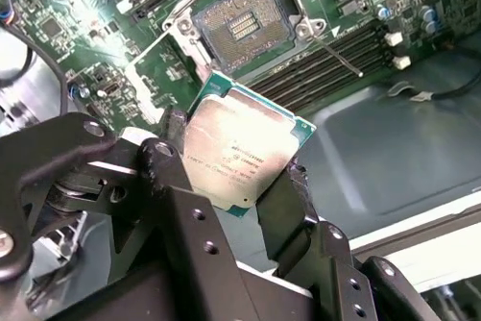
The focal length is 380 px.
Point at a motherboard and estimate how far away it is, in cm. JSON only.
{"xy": [306, 24], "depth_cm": 26.9}
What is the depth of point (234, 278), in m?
0.07
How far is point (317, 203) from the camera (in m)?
0.24
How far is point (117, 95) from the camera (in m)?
0.31
